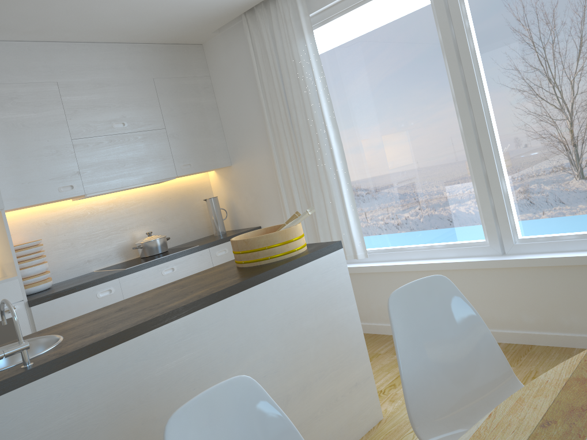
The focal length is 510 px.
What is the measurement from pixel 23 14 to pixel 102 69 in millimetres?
851

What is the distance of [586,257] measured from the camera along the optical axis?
276 centimetres

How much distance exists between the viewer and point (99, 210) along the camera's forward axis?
421 centimetres

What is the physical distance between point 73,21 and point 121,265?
6.07 feet

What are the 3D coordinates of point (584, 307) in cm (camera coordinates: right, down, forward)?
(162, 48, 288)

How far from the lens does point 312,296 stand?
2446 mm

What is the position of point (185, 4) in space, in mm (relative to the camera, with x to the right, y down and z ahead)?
(-776, -1545, 3573)

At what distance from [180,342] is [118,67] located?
9.36 feet

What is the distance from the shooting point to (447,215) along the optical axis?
3.42 meters

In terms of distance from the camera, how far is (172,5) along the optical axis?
3527 millimetres

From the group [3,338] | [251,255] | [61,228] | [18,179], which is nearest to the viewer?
[251,255]

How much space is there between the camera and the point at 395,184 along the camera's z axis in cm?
365

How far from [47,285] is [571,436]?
11.4 ft

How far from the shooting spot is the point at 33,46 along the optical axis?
358cm

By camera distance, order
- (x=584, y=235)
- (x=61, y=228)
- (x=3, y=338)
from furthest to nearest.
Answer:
(x=61, y=228), (x=3, y=338), (x=584, y=235)

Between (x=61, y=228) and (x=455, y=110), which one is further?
(x=61, y=228)

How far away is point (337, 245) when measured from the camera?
2.60m

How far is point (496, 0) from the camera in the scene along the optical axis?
288cm

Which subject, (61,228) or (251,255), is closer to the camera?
(251,255)

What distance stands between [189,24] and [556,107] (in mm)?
2757

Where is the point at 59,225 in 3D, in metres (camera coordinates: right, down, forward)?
(-1.82, 0.04, 3.98)

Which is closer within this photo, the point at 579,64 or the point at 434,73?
the point at 579,64

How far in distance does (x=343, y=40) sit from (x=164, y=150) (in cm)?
172
